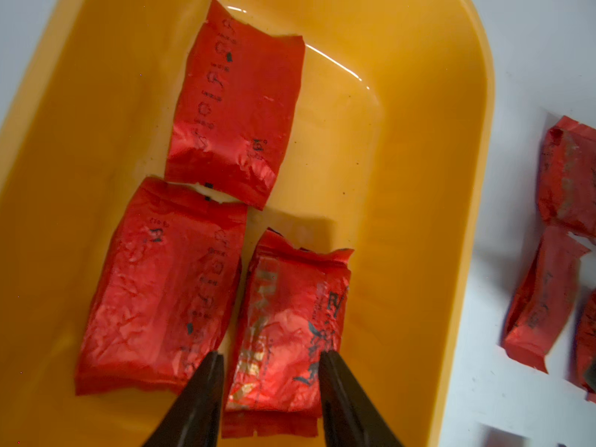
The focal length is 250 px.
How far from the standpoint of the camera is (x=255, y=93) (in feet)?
0.406

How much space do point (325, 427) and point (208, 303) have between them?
65mm

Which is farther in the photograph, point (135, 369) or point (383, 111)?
point (383, 111)

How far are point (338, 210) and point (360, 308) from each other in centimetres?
5.7

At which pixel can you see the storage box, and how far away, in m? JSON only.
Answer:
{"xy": [403, 194], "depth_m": 0.153}

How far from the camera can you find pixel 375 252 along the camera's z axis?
15.7 centimetres

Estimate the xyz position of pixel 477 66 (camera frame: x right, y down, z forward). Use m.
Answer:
(0.086, -0.071, 0.129)

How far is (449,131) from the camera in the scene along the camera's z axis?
13.9 centimetres

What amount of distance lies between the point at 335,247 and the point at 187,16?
0.153 m

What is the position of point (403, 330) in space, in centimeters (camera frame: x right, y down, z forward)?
(5.0, 4.8, 12.8)

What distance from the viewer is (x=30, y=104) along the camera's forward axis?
60mm

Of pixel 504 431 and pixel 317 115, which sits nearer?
pixel 317 115

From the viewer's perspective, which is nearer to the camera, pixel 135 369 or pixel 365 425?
pixel 365 425

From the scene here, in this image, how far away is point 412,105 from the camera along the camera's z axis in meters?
0.159

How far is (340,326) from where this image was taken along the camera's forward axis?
0.423ft

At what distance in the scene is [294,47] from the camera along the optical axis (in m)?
0.141

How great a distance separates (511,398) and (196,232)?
280mm

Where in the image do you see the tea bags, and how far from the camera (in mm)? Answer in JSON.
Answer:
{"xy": [230, 116], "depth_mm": 118}

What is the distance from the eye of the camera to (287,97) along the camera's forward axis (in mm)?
132
